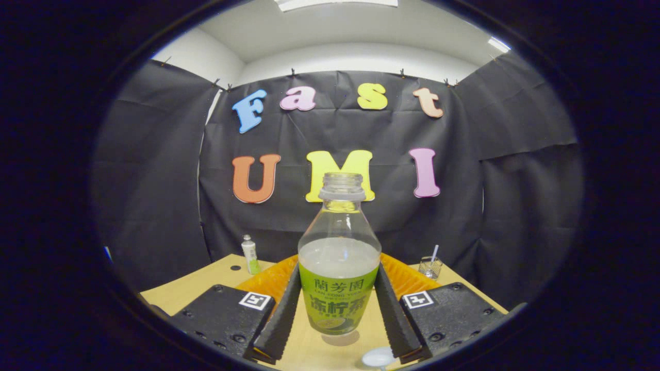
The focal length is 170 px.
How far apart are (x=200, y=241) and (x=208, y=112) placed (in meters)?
1.02

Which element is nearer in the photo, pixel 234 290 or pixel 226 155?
pixel 234 290

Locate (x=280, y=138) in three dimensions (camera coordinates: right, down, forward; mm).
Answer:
(-304, -322, 862)

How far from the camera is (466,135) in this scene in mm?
752

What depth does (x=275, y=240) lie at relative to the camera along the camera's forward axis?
31.05 inches

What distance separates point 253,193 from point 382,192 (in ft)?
2.21

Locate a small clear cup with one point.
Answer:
(430, 268)

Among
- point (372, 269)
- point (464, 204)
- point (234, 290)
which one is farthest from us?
point (464, 204)

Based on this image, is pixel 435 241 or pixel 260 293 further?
pixel 435 241

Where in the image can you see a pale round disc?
[379,356]

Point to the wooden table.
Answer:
[201,283]

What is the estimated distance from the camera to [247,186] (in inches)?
32.67

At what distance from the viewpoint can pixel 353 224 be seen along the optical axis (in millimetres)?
107

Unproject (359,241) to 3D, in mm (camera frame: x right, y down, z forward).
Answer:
(16, 40, 103)

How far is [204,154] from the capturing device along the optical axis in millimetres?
802

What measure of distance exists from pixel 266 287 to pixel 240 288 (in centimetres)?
1.9

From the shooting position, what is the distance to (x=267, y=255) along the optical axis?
783mm

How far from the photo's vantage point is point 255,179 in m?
0.84

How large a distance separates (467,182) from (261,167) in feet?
3.94

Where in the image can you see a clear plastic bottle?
(339, 257)

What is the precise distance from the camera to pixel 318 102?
2.857ft
